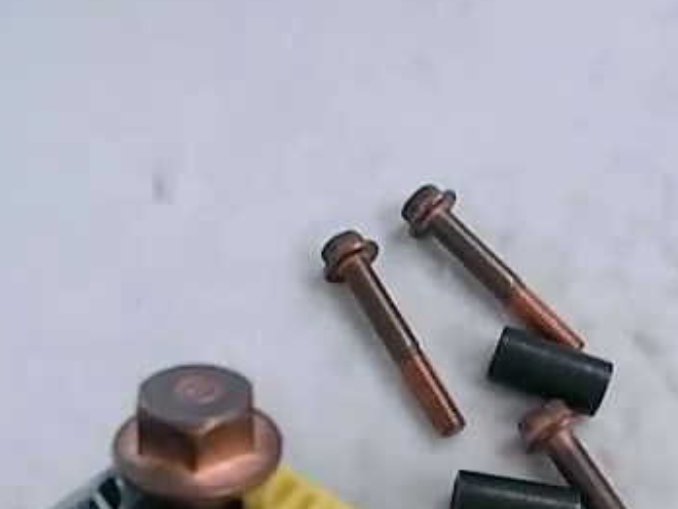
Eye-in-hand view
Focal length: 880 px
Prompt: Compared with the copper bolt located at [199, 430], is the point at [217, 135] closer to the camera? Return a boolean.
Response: False

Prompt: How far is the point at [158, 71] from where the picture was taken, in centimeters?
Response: 35.8 cm

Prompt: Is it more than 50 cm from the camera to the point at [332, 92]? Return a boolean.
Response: False

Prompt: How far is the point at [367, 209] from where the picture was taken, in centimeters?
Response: 32.0 cm

